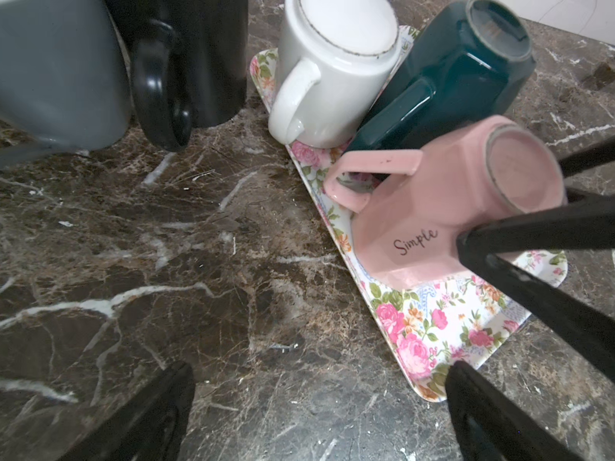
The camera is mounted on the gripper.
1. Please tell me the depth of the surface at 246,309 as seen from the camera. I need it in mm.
181
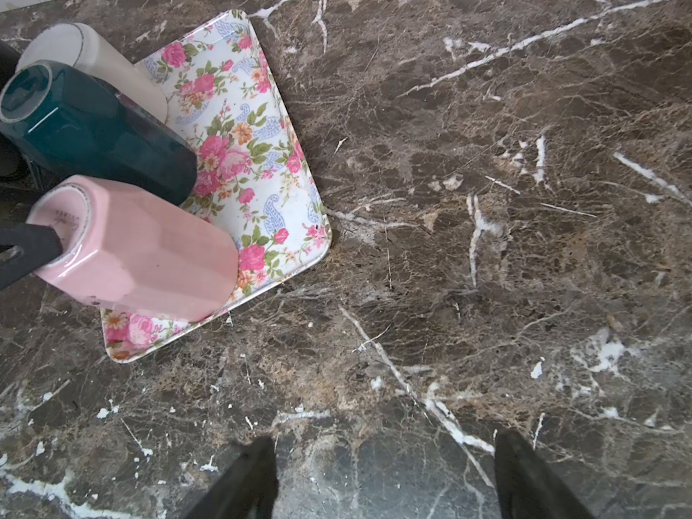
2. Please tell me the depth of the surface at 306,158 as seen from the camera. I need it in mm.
320
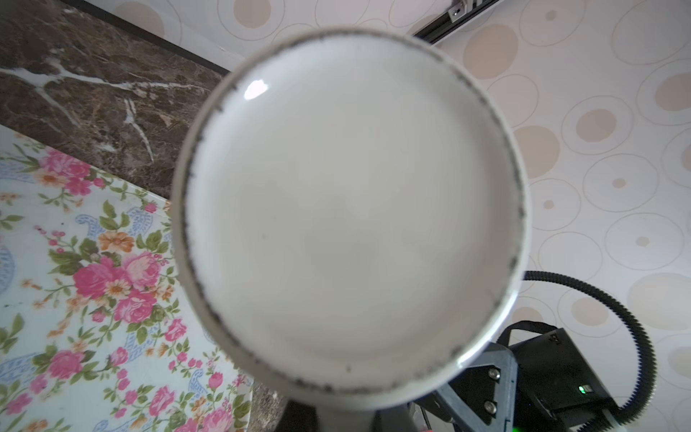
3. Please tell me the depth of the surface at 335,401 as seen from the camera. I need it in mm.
57
